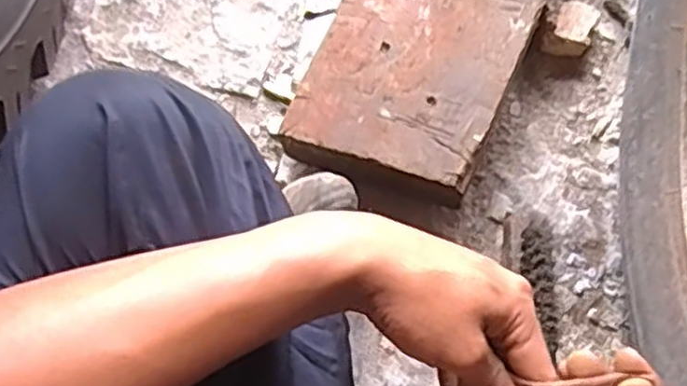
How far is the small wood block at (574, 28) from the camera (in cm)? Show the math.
Edges: (578, 0), (557, 56)
Real size ≈ 5.7 cm
Size in pixels = √((578 - 557)² + (56 - 0)²) = 60 px
Focal length ≈ 740 px
Depth = focal length · real size / size in pixels = 740 · 5.7 / 60 = 70.3 cm
